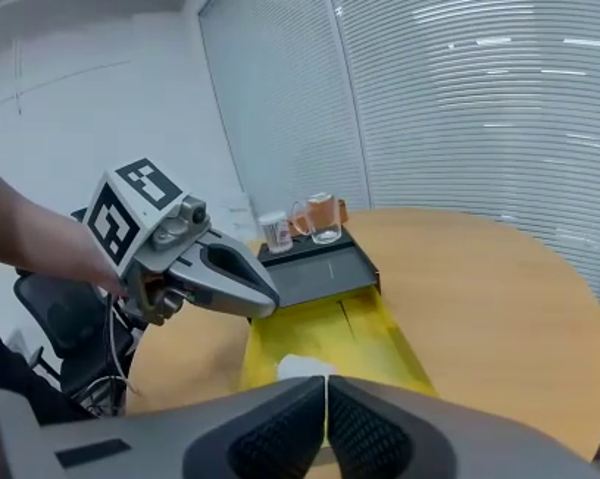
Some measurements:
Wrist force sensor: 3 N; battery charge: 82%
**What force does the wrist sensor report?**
The wrist sensor reports a force of 3 N.

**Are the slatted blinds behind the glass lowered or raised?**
Lowered

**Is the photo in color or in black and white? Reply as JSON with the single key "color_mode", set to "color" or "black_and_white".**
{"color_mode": "color"}

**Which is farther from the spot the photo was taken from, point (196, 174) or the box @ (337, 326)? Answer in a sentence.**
Between point (196, 174) and the box @ (337, 326), the more distant from the lens is point (196, 174).

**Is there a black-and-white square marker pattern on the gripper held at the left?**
Yes, the gripper at the left carries black-and-white square markers.

